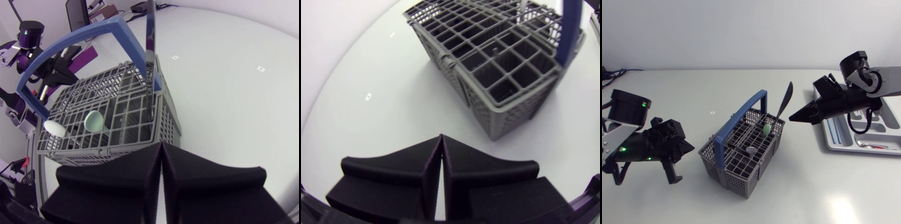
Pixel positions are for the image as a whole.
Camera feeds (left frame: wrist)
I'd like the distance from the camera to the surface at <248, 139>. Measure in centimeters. 20.0
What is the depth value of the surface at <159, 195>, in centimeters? 20.5
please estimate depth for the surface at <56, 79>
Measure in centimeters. 28.8
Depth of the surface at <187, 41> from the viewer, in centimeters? 43.6
